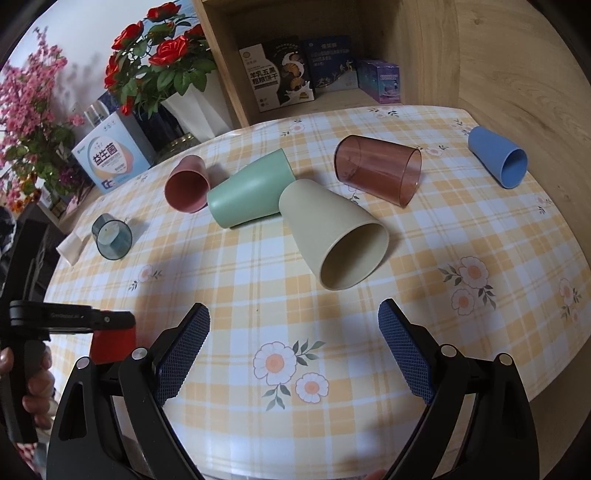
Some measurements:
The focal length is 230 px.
Question: in this photo, which way does the green cup @ (249,195) have to slide to end up at the brown translucent cup @ (382,169): right or left?
Answer: Right

Question: The brown translucent cup @ (382,169) doesn't move. Which way, right or left, does the red cup @ (187,185) need to travel in the image to reach it?
Answer: Right

Question: quick depth q: does the beige cup @ (327,240) need to go farther from the cam or closer to the cam to get to the red cup @ (187,185)?
Answer: Farther

Question: Does the beige cup @ (327,240) span more than 5 in in width? Write 1 for yes and 0 for no.
Answer: 0

Question: Someone wants to drag the red cup @ (187,185) to the beige cup @ (327,240). Do they drag it right or left in the picture?
Answer: Right

Question: Does the width of the green cup @ (249,195) exceed 4.1 in? Write 1 for yes and 0 for no.
Answer: 0

